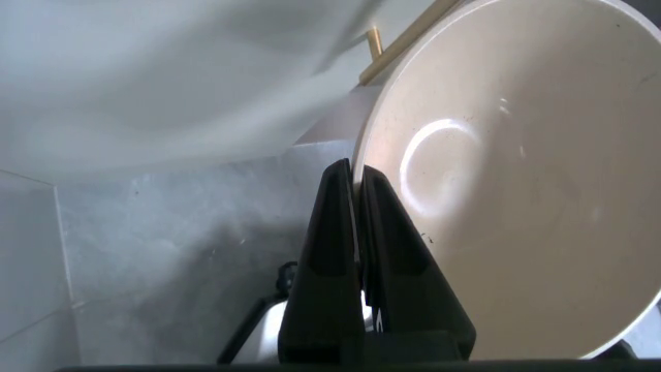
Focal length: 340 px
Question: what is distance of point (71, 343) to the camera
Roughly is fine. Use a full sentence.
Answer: Relative to the camera, point (71, 343) sits at a depth of 602 mm.

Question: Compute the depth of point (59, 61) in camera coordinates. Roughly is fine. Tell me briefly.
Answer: The image puts point (59, 61) at a depth of 173 mm.

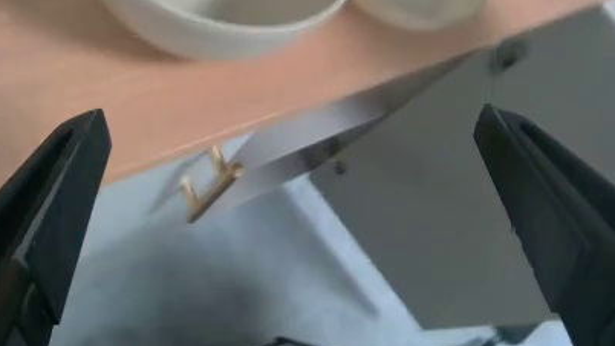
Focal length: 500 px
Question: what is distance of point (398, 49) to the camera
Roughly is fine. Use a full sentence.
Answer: Relative to the camera, point (398, 49) sits at a depth of 314 mm.

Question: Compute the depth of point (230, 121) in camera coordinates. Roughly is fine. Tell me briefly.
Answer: The image puts point (230, 121) at a depth of 243 mm.

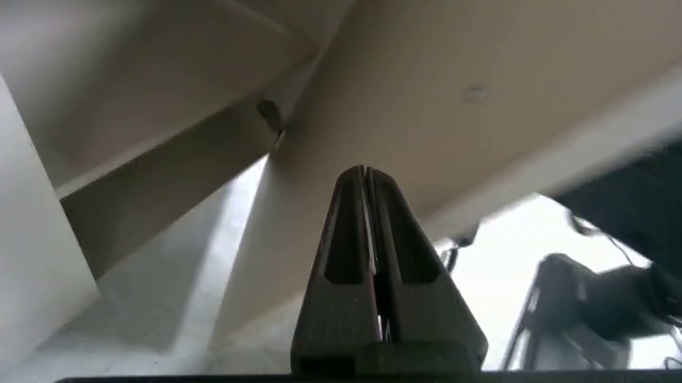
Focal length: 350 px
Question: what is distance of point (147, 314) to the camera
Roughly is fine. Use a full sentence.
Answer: Relative to the camera, point (147, 314) sits at a depth of 599 mm.

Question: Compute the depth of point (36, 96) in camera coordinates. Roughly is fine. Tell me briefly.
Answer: The image puts point (36, 96) at a depth of 303 mm.

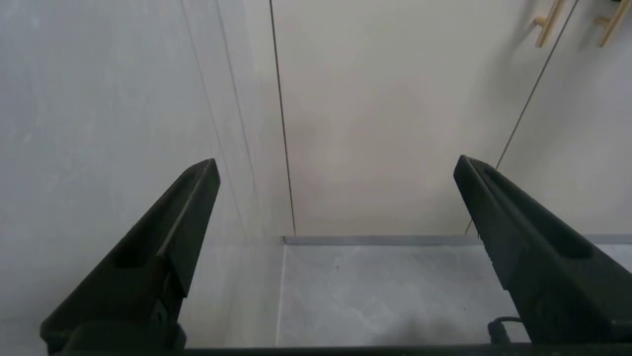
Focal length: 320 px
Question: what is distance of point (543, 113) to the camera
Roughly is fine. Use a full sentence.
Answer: Relative to the camera, point (543, 113) sits at a depth of 518 mm.

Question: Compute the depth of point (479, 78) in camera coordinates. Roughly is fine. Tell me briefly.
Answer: The image puts point (479, 78) at a depth of 473 mm.

